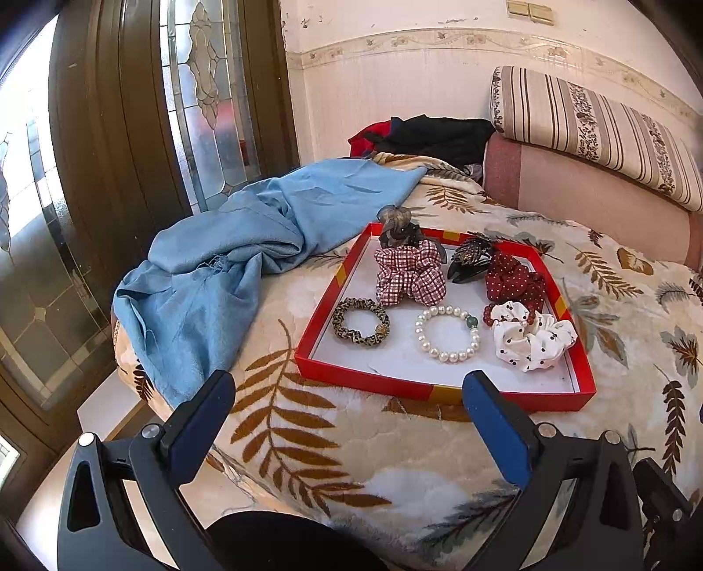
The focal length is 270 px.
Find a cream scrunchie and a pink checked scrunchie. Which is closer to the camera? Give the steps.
Cream scrunchie: at (535, 345), depth: about 19.3 cm
Pink checked scrunchie: at (411, 272), depth: about 27.9 cm
Comparison: 19.3 < 27.9
Closer to the camera: cream scrunchie
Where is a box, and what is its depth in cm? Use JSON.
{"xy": [394, 367], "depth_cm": 22.6}
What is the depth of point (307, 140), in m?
1.160
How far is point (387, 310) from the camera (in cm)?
28.1
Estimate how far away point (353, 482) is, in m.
0.162
